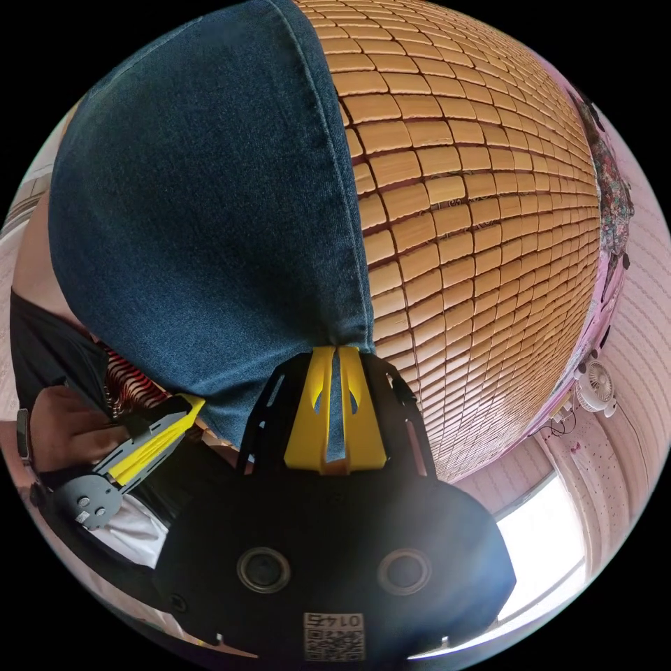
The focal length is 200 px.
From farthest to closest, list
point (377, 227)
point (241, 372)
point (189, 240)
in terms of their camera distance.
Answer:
1. point (241, 372)
2. point (377, 227)
3. point (189, 240)

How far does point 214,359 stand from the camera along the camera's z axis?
137mm

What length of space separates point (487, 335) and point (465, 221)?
0.138 metres

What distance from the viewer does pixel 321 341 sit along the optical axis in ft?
0.481

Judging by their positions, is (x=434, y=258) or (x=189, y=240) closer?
(x=189, y=240)

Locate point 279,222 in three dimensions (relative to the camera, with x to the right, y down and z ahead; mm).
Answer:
(-32, -66, 93)

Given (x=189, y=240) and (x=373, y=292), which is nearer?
(x=189, y=240)

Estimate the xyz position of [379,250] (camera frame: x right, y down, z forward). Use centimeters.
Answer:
(2.9, -6.4, 12.5)

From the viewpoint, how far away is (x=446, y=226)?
0.396 feet

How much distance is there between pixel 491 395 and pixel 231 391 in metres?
0.396

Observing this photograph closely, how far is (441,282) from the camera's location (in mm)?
147

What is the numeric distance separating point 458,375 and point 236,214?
276mm

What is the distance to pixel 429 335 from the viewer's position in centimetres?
17.5

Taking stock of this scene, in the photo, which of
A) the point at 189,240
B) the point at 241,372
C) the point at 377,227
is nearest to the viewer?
the point at 189,240

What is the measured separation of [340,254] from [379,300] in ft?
0.166

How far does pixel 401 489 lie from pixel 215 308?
13.6 cm

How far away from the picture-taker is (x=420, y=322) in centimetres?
16.5

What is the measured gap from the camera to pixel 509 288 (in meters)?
0.161

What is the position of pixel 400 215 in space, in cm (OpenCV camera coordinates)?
(4.3, -8.7, 11.3)

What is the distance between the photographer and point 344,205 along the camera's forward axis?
0.094 m

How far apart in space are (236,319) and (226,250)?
46 millimetres

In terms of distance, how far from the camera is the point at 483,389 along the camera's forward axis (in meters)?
0.260
